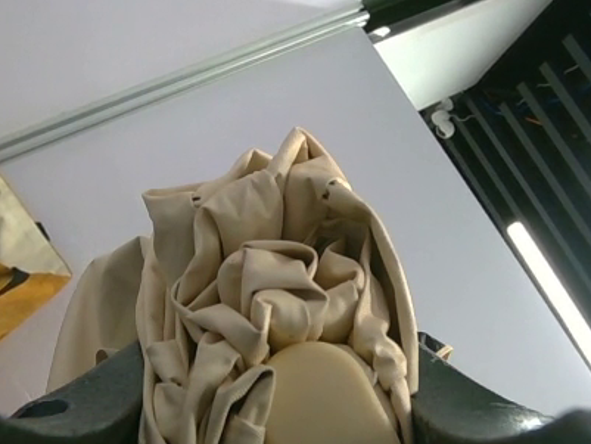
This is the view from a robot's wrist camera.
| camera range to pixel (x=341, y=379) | 84 mm |
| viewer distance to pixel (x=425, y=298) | 913 mm |
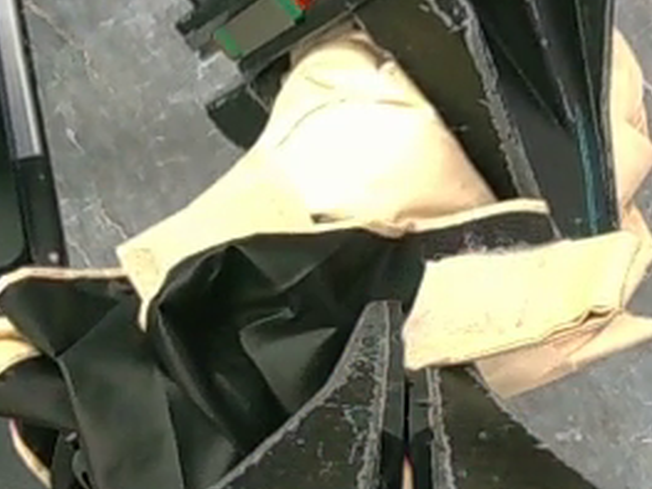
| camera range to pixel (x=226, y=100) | 212 mm |
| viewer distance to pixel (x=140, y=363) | 167 mm |
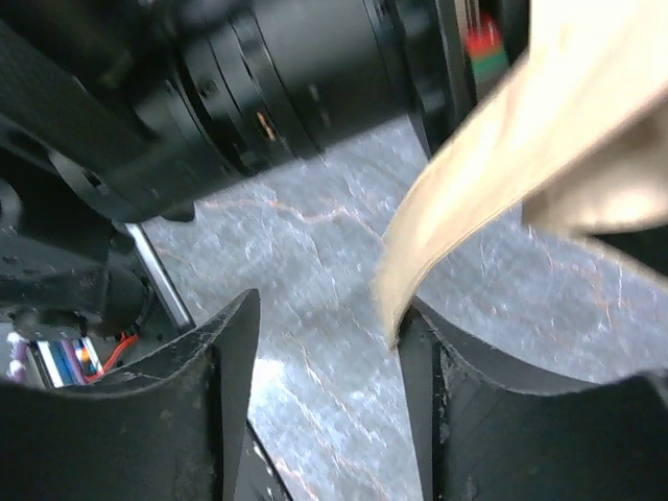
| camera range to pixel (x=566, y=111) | 65 mm |
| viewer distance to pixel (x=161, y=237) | 398 mm |
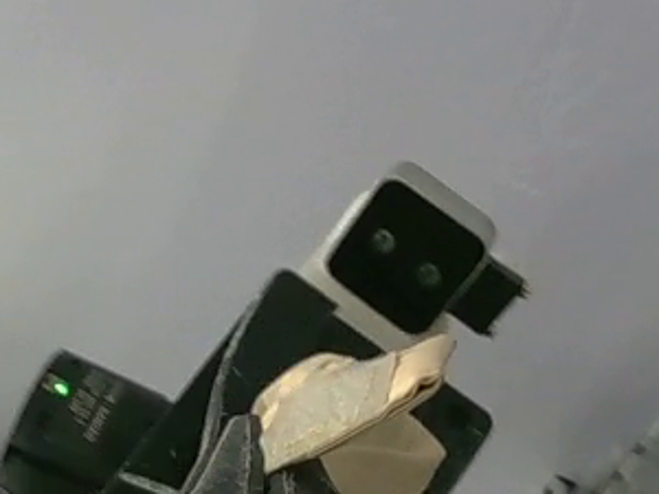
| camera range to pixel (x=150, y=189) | 696 mm |
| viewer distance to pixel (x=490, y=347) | 720 mm |
